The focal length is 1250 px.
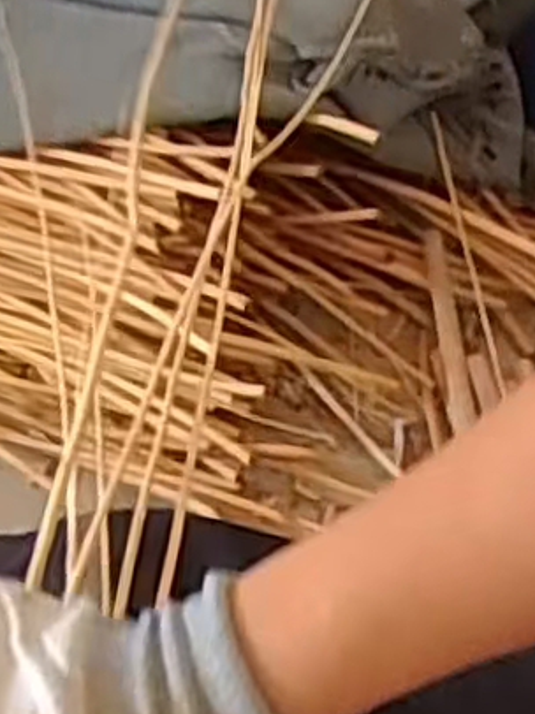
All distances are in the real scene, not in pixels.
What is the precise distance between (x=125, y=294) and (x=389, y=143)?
0.218m

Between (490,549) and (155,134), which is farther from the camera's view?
(155,134)

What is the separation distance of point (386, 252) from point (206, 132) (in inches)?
6.95

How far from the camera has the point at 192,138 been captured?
0.807m

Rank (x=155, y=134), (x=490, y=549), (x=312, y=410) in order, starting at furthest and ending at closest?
(x=312, y=410) > (x=155, y=134) > (x=490, y=549)

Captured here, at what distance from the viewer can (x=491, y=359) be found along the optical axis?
0.900m

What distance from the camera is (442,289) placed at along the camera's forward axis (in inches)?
35.45

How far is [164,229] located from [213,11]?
158 mm

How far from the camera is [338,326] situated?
897 mm

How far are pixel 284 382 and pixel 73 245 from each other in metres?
0.179

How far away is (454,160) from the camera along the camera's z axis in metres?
0.893

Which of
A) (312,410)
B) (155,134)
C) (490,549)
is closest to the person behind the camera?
(490,549)

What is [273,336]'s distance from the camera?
86.7 cm

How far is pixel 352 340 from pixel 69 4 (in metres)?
0.314

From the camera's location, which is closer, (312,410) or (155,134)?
(155,134)

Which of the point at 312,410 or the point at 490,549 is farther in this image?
the point at 312,410

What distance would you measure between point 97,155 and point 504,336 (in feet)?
1.053

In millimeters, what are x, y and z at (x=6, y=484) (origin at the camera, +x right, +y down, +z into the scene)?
(-177, 86, 848)

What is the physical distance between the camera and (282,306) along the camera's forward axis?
88.8cm

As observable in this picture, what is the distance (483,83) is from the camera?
89.6 cm

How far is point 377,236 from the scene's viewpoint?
0.908 m

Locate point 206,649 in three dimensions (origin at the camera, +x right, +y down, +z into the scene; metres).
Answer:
(-0.018, 0.087, 0.379)

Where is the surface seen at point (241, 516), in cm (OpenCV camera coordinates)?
(-1.7, 10.4, 82.3)
